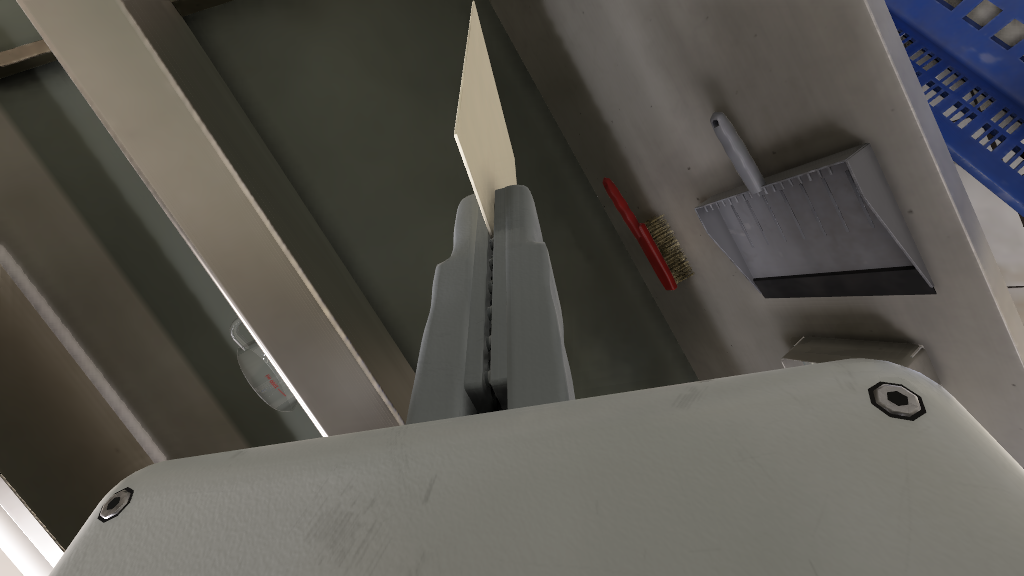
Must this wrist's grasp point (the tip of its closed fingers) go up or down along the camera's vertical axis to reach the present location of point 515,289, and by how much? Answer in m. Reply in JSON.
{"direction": "down", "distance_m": 0.035}

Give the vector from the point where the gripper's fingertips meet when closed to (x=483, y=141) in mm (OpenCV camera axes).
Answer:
(-5, -9, -23)

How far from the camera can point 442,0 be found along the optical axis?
3.117 ft

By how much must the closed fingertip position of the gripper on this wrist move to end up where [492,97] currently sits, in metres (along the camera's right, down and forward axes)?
(-0.005, -0.046, 0.027)

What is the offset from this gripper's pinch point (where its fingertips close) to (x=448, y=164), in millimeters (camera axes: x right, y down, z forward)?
(-146, -256, 794)

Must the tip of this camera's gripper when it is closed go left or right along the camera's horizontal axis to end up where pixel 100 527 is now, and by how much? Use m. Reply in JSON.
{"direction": "left", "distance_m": 0.049}

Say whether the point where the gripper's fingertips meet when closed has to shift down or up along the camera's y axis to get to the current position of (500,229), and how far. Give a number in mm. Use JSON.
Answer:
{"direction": "down", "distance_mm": 19}

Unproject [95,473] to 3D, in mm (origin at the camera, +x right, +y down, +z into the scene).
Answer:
(-642, 286, 614)

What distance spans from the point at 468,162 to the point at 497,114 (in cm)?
9.9

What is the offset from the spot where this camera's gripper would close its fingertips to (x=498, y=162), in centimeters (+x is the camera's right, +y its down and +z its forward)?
(-0.1, -1.1, 0.4)

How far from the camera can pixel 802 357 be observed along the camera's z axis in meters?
0.659

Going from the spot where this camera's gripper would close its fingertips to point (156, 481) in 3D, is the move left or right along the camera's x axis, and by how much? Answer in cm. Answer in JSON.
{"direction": "left", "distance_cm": 4.5}

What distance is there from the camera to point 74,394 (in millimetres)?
664

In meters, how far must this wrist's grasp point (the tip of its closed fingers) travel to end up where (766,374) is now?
0.110

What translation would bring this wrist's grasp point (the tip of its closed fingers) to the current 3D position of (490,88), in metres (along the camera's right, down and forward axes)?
(-0.005, -0.050, 0.026)

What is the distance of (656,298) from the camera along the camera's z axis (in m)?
1.029

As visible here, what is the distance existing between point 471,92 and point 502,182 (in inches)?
1.48

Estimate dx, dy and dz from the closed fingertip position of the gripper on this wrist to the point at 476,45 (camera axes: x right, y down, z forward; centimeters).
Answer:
(-0.9, -5.6, 0.6)

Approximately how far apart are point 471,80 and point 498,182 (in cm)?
3.2

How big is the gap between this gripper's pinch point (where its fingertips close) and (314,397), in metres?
0.160
